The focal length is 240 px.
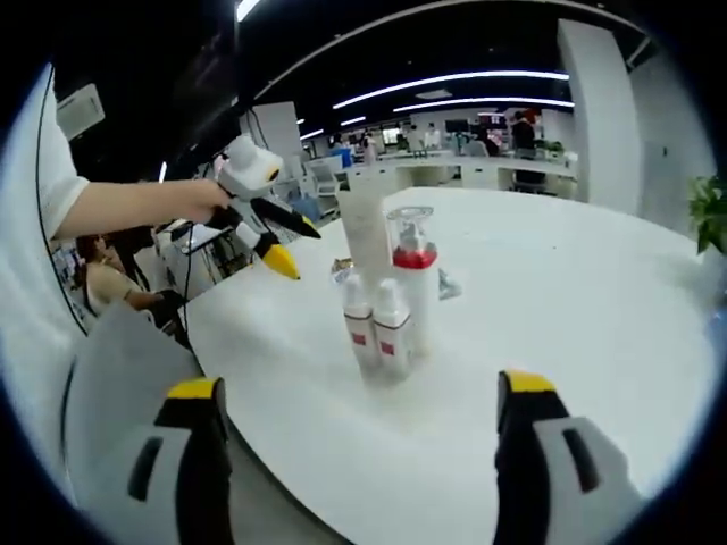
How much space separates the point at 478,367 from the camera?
0.743ft

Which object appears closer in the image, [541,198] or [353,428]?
[353,428]

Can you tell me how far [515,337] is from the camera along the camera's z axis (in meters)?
0.24

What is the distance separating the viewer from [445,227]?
1.983ft

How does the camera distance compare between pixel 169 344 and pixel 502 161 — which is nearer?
pixel 169 344

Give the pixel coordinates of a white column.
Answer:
(596, 125)

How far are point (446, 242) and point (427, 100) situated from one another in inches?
223.94

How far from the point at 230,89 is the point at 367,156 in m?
4.19

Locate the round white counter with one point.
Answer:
(591, 307)

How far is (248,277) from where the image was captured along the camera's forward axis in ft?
1.82

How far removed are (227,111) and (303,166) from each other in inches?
136.33

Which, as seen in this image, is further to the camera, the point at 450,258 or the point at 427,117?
the point at 427,117

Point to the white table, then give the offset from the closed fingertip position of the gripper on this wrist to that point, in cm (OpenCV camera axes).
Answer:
[545, 307], offset (26.1, -0.2, 14.3)

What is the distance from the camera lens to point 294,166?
3.66 metres

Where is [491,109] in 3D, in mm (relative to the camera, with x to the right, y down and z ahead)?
(3004, -3735, 3947)

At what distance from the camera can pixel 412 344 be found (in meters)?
0.24

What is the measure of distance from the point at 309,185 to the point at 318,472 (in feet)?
12.53

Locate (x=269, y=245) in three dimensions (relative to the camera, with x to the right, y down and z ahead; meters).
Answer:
(-0.109, -0.030, 0.269)

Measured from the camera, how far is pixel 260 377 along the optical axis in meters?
0.27

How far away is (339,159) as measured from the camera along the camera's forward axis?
3433mm
